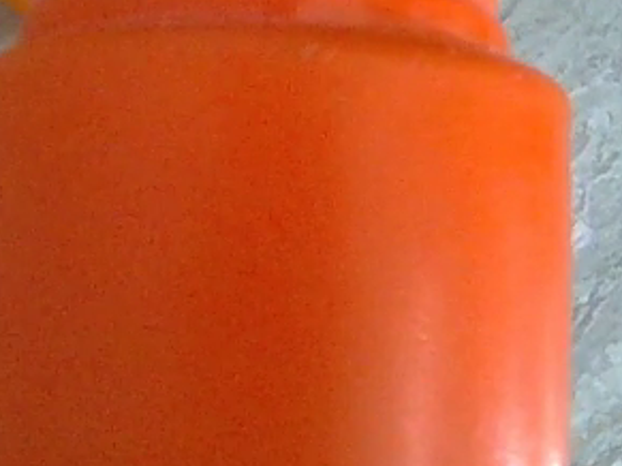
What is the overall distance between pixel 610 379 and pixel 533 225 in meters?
0.11

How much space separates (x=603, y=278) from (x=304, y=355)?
4.58 inches

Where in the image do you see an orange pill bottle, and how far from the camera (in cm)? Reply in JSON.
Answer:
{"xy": [259, 340], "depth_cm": 5.4}

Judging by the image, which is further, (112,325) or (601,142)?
(601,142)

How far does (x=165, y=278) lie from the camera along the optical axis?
5.4cm

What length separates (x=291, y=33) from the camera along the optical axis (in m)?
0.06

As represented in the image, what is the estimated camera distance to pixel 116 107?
0.05 meters

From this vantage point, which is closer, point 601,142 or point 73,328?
point 73,328

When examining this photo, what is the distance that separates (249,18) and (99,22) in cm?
1.1

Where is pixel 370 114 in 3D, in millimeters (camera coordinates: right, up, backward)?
(4, 8, -56)

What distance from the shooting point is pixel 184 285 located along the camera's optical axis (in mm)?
54

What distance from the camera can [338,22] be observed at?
6.0 centimetres

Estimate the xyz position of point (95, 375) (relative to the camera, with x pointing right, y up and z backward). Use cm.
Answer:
(-1.4, -0.9, -5.4)

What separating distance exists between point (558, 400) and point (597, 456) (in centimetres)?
10.4

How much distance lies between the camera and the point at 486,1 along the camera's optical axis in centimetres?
7.0

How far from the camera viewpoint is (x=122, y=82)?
54mm

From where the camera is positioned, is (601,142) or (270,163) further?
(601,142)

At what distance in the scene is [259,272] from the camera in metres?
0.05
